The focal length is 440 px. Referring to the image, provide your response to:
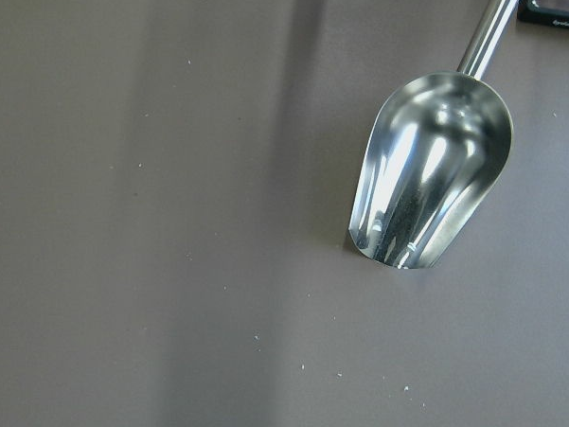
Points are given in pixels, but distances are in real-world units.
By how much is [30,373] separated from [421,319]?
1.047ft

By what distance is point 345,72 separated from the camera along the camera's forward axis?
0.364 meters

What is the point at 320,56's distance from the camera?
14.44 inches

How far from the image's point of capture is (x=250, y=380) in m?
0.347

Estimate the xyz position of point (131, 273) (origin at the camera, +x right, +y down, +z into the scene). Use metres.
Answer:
(-0.126, 0.049, 0.359)

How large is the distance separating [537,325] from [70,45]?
1.471 feet

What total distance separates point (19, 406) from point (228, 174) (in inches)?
10.03

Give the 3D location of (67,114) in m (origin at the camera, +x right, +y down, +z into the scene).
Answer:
(-0.185, -0.085, 0.374)

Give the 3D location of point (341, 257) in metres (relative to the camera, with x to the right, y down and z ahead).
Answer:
(0.046, 0.035, 0.352)

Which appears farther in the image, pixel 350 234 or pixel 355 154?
pixel 355 154

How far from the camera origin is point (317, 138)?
36.1 cm

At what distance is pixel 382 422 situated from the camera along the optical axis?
0.339 m

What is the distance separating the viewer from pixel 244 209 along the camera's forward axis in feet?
1.178

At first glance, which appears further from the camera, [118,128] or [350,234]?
[118,128]

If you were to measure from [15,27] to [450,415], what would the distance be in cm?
48.6

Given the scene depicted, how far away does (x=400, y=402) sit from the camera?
0.340 metres

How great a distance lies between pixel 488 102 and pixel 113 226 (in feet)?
1.003

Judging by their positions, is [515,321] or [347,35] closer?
[515,321]

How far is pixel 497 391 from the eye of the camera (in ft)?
1.103

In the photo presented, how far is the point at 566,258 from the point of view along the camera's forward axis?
34.1 cm

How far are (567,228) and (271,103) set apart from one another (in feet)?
0.841
